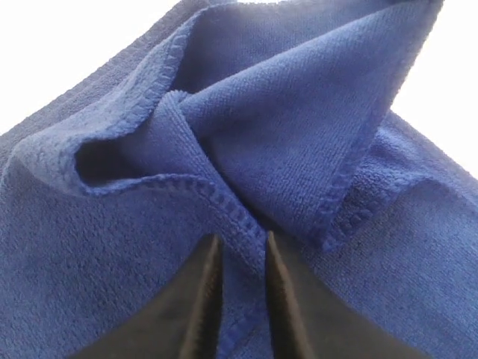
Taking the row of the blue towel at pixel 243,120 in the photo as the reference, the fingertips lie below it.
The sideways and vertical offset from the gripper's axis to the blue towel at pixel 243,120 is 0.0 centimetres to the right and 3.8 centimetres up.
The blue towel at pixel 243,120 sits 13.9 centimetres from the camera.
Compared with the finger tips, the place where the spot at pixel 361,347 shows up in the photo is lower.
